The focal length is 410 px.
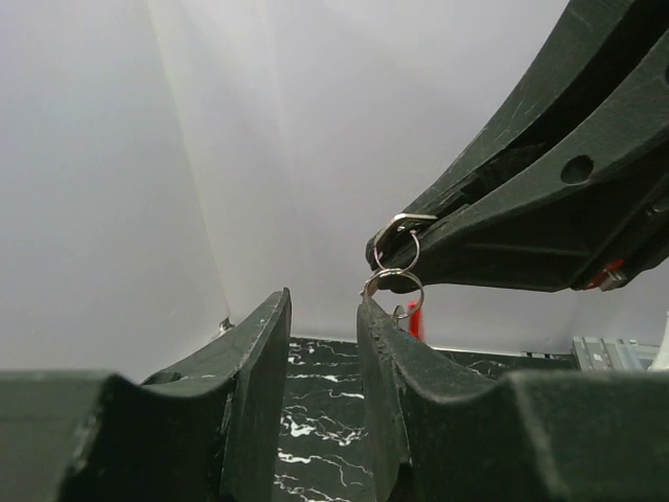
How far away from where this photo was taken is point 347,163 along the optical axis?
73.4 centimetres

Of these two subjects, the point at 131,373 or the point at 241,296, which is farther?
the point at 241,296

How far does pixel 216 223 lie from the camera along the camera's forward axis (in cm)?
90.5

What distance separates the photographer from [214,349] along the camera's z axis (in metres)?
0.092

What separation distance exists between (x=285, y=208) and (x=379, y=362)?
0.749 m

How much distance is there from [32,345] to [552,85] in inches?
27.61

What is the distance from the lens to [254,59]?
2.338 feet

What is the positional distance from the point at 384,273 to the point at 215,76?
72.1 cm

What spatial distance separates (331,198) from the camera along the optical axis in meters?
0.774

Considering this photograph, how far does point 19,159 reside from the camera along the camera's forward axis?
0.571 metres

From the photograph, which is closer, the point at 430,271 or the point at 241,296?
the point at 430,271

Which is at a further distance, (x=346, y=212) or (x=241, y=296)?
(x=241, y=296)

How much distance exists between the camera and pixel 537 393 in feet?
0.106

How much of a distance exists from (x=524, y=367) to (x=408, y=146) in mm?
434

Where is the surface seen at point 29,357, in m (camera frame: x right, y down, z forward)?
(-0.427, 0.149, 0.582)

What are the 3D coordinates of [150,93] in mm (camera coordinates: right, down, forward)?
(-333, -301, 766)

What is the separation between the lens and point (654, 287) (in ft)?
2.160

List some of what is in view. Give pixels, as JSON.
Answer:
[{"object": "keyring", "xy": [396, 280]}]
